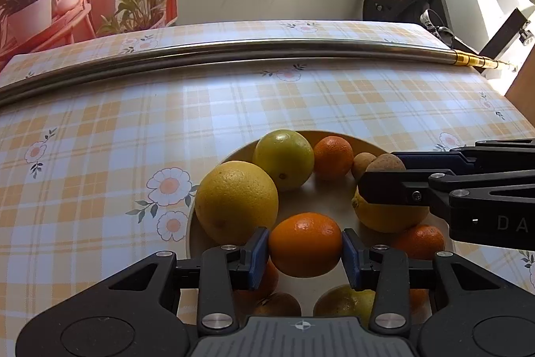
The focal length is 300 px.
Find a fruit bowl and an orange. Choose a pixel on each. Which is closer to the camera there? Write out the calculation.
Fruit bowl: at (323, 197), depth ≈ 24.1 cm
Orange: at (305, 243), depth ≈ 13.5 cm
Depths: 13.5 < 24.1
Answer: orange
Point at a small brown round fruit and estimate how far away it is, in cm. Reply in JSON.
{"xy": [386, 162], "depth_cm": 16.9}
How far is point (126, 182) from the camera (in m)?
0.221
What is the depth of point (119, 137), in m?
0.250
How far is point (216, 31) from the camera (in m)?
0.422
